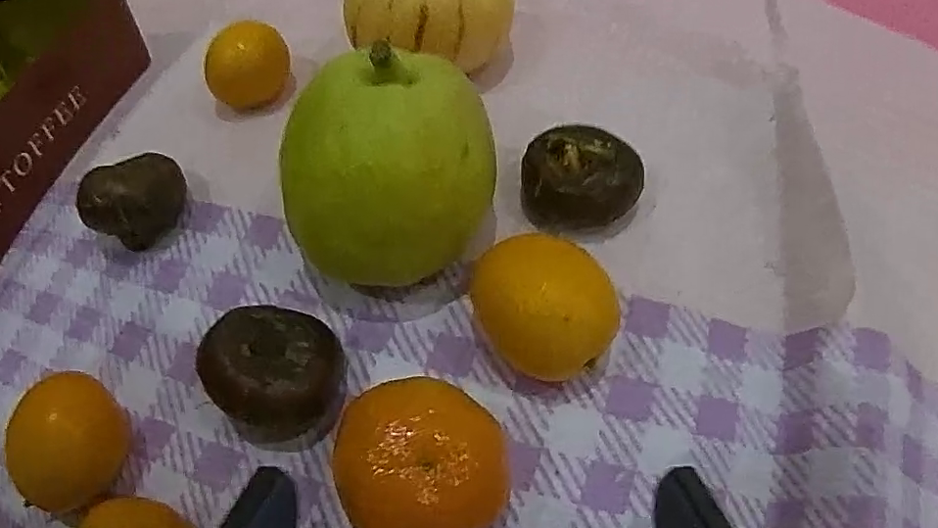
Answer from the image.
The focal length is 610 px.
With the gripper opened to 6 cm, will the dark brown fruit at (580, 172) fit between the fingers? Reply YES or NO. YES
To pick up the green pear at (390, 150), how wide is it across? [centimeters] 5.7 cm
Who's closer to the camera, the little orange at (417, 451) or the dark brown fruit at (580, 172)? the little orange
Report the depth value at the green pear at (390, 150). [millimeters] 136 mm
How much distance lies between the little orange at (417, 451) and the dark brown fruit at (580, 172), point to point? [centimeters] 10.0 cm
